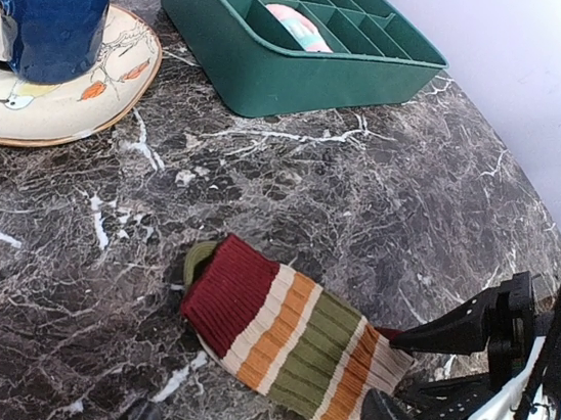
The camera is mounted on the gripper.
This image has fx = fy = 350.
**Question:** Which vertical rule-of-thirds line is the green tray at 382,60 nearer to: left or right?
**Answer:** Right

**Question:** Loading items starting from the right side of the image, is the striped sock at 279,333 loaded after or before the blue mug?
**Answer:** Before

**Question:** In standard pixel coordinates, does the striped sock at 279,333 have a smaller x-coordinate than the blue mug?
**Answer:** No

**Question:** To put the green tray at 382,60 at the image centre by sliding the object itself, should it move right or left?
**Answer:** Left

